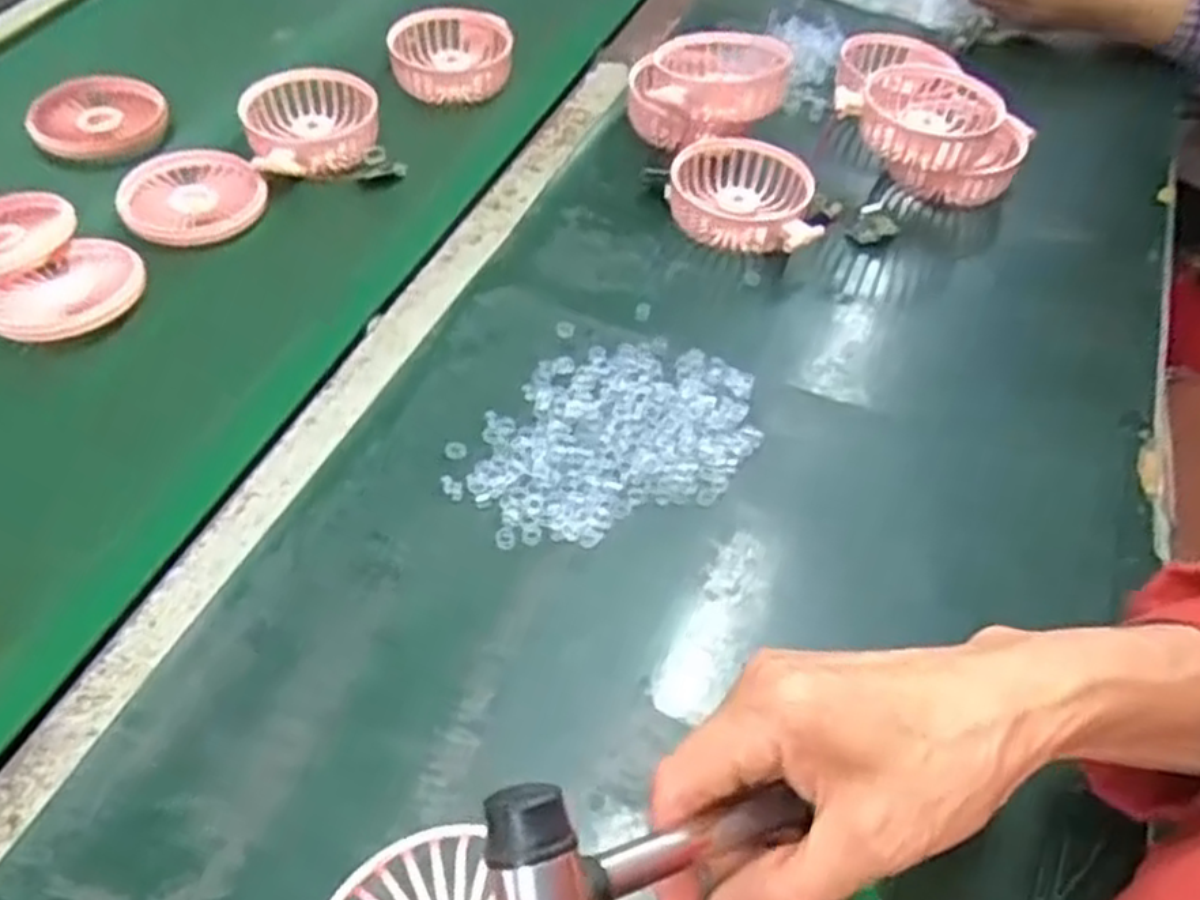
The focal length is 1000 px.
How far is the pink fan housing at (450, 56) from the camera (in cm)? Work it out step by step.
Endpoints: (386, 49), (514, 49)
True size ≈ 9.5 cm
Apparent size = 514 - 386 = 128 px
Depth = focal length × true size / apparent size = 1000 × 9.5 / 128 = 74.2 cm
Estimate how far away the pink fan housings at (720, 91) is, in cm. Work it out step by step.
Endpoints: (626, 107), (793, 63)
True size ≈ 11.9 cm
Apparent size = √((793 - 626)² + (107 - 63)²) = 173 px
Depth = focal length × true size / apparent size = 1000 × 11.9 / 173 = 68.8 cm
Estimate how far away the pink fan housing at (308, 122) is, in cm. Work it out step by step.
Endpoints: (238, 119), (379, 119)
True size ≈ 9.5 cm
Apparent size = 379 - 238 = 141 px
Depth = focal length × true size / apparent size = 1000 × 9.5 / 141 = 67.4 cm
